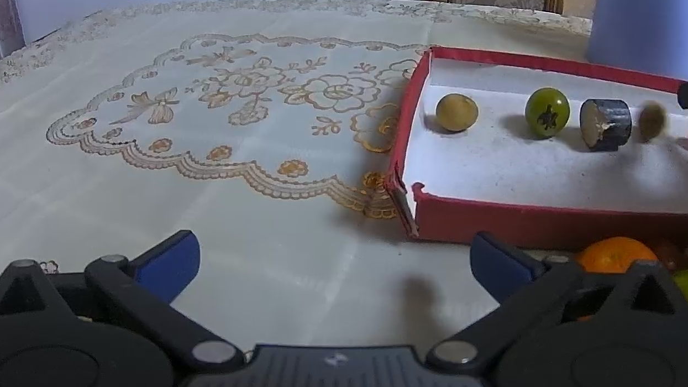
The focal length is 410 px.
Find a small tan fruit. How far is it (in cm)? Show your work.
Position in the image: (457, 112)
Edge pixels: (435, 112), (478, 112)
Apparent span = 478 - 435 = 43 px
Real span ≈ 3.0 cm
Depth = focal length · real span / apparent span = 410 · 3.0 / 43 = 28.6 cm
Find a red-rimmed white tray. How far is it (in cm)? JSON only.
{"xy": [497, 179], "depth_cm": 23.1}
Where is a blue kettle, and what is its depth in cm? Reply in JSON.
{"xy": [651, 22], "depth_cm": 32.1}
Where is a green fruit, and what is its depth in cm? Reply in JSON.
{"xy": [546, 112], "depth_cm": 25.2}
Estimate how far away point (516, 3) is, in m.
0.977
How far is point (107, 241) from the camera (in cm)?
18.9
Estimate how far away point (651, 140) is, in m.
0.252
